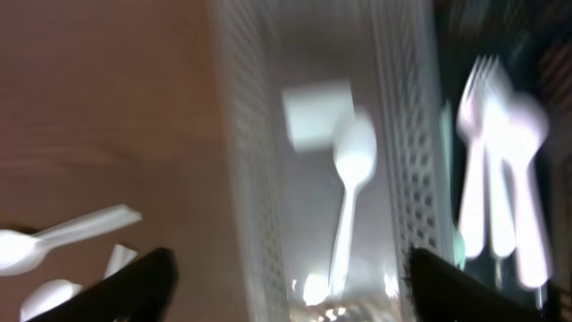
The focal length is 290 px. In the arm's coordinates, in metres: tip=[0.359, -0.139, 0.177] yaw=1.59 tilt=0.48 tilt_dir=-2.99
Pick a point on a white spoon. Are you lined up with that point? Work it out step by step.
White spoon: pixel (523, 138)
Spot straight below the gripper: (300, 199)
Error right in the picture ≈ 0.190 m
Error up in the picture ≈ 0.057 m
Picture right, in the arm's axes = (cos(yaw), sin(yaw)) = (cos(1.59), sin(1.59)) = (-0.019, 1.000)
Picture up, in the arm's axes = (-sin(yaw), cos(yaw)) = (-1.000, -0.019)
Move = error right × picture right + error up × picture up = 0.190 × (-0.019, 1.000) + 0.057 × (-1.000, -0.019) = (-0.061, 0.189) m
Target = tip + move = (0.359, -0.139) + (-0.061, 0.189) = (0.298, 0.050) m
Distance to move = √((-0.061)² + 0.189²) = 0.199 m
Lined up (within 0.02 m)? 0.199 ≥ 0.02, so no
